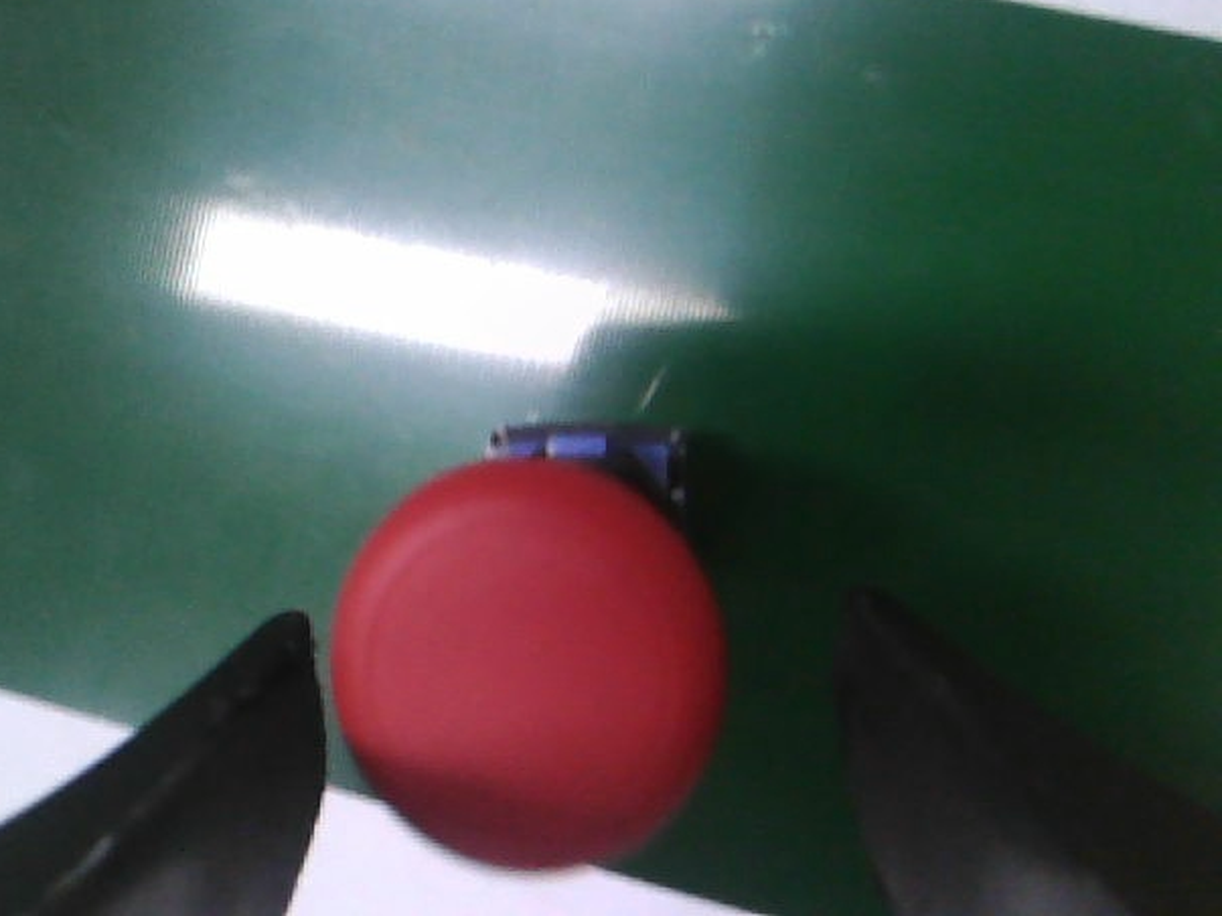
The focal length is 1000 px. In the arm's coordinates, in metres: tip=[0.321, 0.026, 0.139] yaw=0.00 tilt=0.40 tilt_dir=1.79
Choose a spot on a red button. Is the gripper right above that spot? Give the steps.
Red button: at (529, 653)
Spot straight below the gripper: (592, 680)
Error right in the image ≈ -0.003 m
Error up in the image ≈ 0.009 m
Image right, in the arm's axes = (cos(yaw), sin(yaw)) = (cos(0.00), sin(0.00)) = (1.000, 0.000)
Image up, in the arm's axes = (-sin(yaw), cos(yaw)) = (0.000, 1.000)
Move = error right · image right + error up · image up = -0.003 · (1.000, 0.000) + 0.009 · (0.000, 1.000) = (-0.003, 0.009) m
Target = tip + move = (0.321, 0.026) + (-0.003, 0.009) = (0.318, 0.035) m
Distance to move = √((-0.003)² + 0.009²) = 0.009 m
Lined up (within 0.02 m)? 0.009 < 0.02, so yes
